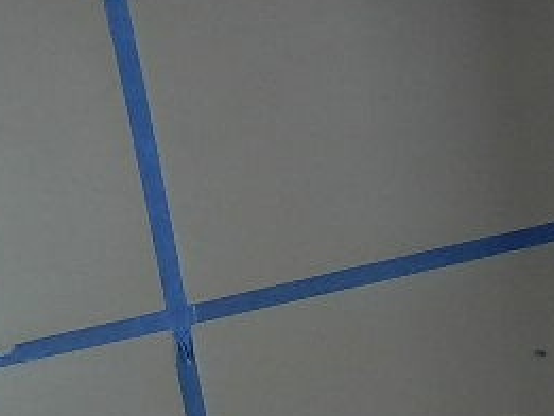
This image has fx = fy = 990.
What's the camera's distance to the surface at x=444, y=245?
Around 49 cm.
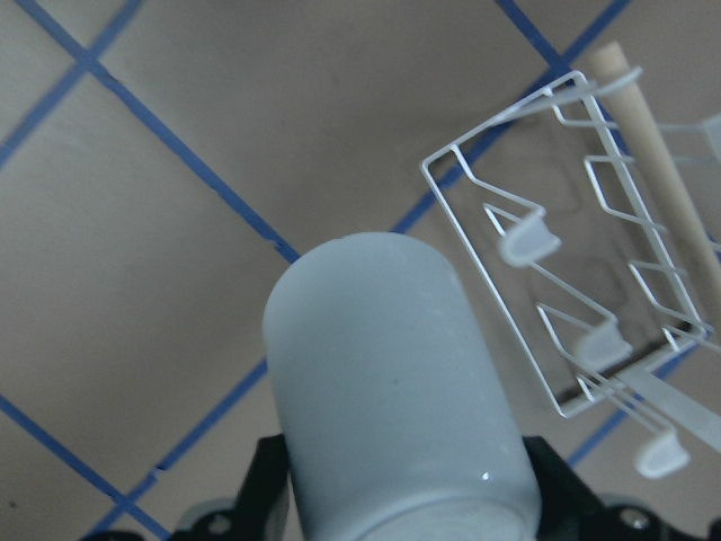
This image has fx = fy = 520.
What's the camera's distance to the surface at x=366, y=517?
Around 11 cm.
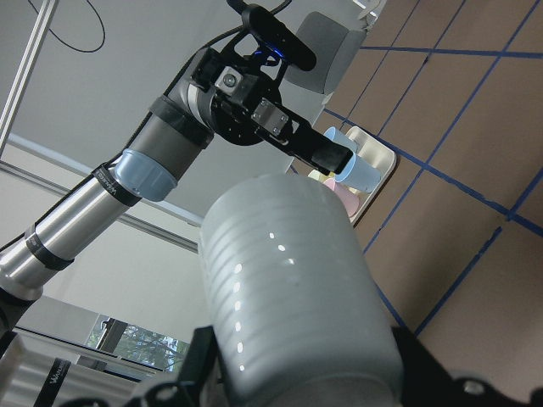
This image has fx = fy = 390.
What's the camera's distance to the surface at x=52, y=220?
Around 51 cm.
